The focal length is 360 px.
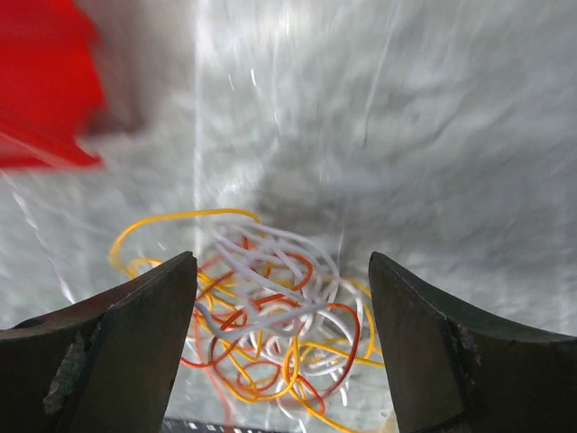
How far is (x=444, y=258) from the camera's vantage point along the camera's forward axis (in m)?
0.16

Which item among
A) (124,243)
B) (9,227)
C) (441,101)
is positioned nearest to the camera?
(441,101)

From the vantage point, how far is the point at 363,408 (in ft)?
0.69

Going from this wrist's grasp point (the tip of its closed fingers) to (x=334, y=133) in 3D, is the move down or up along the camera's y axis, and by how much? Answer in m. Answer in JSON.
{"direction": "up", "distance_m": 0.053}

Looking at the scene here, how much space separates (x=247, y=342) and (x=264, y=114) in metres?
0.13

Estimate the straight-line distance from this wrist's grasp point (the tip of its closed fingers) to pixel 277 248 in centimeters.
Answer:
2.7

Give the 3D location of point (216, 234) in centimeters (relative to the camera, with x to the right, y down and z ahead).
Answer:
(-4.1, 1.0, 18.6)

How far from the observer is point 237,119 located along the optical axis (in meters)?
0.16

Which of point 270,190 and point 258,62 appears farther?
point 270,190

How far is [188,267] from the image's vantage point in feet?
0.44

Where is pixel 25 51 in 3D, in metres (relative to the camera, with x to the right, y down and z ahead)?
(-0.098, -0.059, 0.128)

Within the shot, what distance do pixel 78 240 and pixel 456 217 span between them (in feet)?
0.70

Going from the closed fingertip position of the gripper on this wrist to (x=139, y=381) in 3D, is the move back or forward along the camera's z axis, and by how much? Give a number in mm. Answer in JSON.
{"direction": "back", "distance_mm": 55}

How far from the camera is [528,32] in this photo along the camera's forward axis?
0.382ft

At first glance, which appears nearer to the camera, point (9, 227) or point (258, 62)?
point (258, 62)

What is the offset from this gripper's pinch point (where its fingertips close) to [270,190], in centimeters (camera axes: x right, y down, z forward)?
(-0.7, -3.0, 1.8)

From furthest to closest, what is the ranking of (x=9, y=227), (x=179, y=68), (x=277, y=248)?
1. (x=9, y=227)
2. (x=277, y=248)
3. (x=179, y=68)

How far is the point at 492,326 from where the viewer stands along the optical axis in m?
0.07

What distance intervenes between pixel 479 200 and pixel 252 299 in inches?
4.86

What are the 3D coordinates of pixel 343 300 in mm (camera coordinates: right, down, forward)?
(25, 44, 181)

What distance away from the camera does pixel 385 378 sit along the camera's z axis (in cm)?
19.5

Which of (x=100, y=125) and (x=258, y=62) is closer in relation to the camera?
(x=258, y=62)

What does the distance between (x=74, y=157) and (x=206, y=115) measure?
0.06 metres

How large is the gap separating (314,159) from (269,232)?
4.5 cm

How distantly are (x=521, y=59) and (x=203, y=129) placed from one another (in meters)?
0.13

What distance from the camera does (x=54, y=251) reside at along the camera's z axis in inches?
9.02

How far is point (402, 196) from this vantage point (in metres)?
0.15
